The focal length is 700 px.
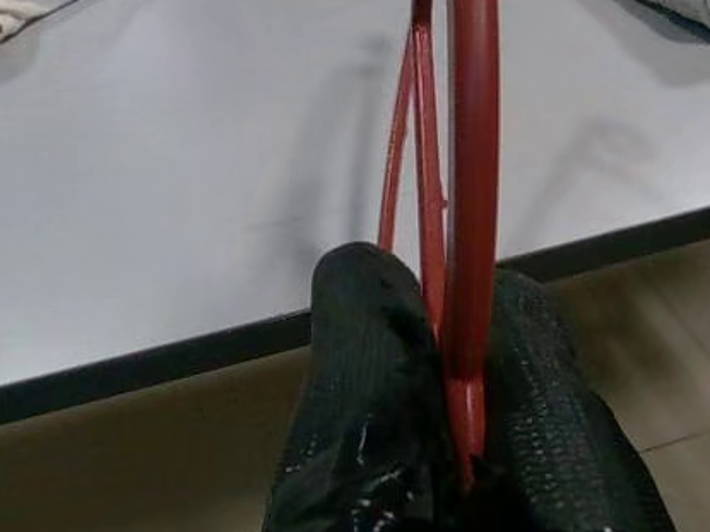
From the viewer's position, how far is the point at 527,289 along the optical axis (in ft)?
0.266

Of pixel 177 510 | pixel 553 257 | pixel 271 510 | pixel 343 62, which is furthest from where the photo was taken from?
pixel 177 510

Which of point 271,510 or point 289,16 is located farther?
point 289,16

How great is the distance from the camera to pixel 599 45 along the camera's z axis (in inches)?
12.01

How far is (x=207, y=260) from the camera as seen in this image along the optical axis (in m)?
0.225

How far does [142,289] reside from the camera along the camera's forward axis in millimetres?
218

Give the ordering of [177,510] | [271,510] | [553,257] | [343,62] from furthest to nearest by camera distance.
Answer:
[177,510]
[343,62]
[553,257]
[271,510]

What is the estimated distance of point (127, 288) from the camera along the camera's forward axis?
21.9cm

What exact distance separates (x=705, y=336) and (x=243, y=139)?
3.110 feet

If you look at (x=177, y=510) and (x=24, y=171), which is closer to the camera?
(x=24, y=171)

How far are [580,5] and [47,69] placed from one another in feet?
0.850

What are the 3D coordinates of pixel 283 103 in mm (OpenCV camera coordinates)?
(-30, -68, 288)

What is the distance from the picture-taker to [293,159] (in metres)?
0.261

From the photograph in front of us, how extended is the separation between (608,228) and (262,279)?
0.370ft

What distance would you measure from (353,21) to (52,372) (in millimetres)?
224

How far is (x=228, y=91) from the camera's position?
0.299 m

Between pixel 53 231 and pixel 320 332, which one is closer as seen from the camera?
pixel 320 332

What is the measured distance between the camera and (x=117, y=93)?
0.303 metres

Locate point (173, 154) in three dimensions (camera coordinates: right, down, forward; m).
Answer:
(-0.070, -0.043, 0.267)

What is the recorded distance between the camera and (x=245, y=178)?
0.834ft

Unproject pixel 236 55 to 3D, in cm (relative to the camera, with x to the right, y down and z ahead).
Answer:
(-5.5, -9.9, 32.1)

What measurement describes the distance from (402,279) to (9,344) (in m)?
0.164

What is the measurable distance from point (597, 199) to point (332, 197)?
0.300 ft
